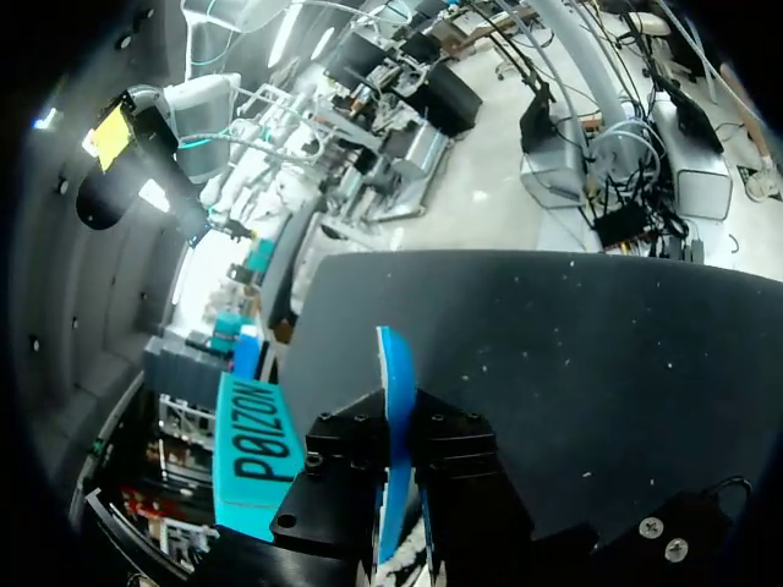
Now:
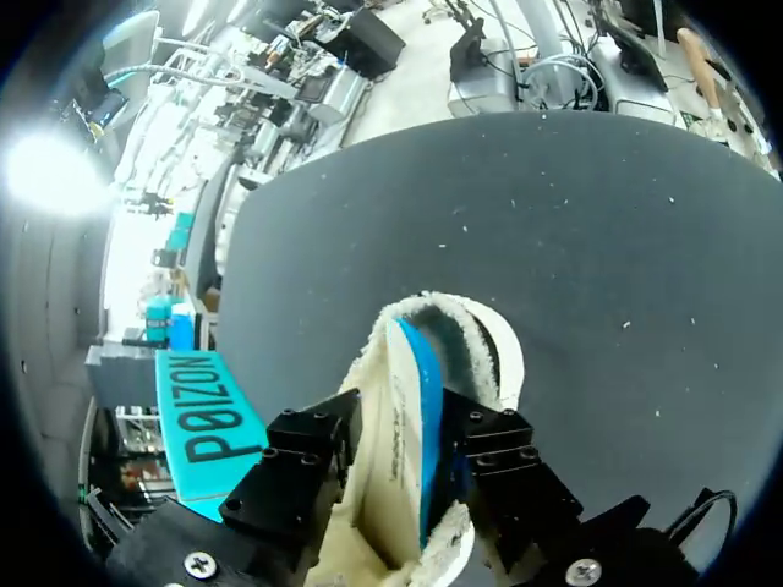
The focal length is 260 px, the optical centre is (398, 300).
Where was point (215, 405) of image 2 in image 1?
[269, 435]
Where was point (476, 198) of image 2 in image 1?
[497, 341]
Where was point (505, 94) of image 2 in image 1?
[574, 168]
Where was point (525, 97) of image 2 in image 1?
[592, 170]
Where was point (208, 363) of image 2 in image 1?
[269, 396]
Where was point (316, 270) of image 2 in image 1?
[373, 359]
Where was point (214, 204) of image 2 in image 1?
[295, 247]
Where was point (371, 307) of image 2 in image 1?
hidden
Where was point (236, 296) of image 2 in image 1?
[305, 349]
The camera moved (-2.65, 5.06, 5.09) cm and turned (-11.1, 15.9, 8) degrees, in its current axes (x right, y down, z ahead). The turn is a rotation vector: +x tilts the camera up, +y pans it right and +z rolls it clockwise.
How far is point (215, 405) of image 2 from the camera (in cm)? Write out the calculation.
Match in image 1: (269, 435)
Lens distortion: too large to triangulate
Estimated depth: about 29.4 cm
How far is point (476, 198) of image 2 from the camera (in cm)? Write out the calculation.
Match in image 1: (497, 341)
Lens distortion: too large to triangulate
Estimated depth: about 14.8 cm
